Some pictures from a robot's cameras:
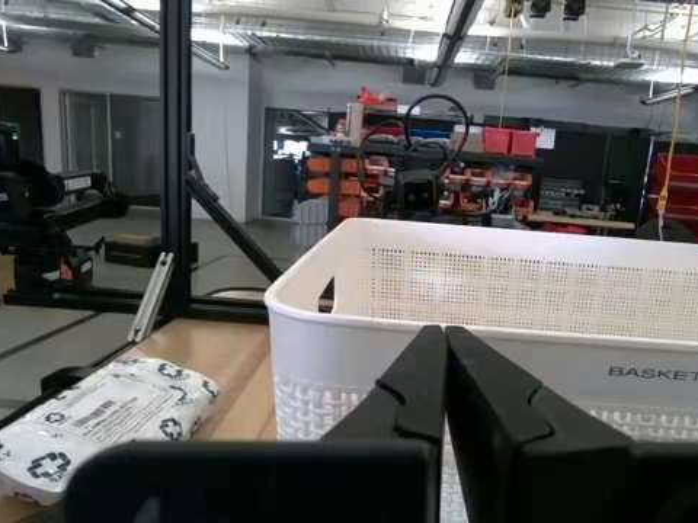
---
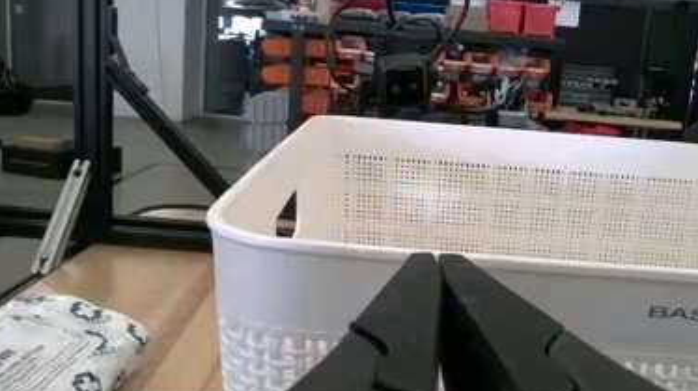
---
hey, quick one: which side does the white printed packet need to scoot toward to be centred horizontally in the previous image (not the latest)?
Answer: right
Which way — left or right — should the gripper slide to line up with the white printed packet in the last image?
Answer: left
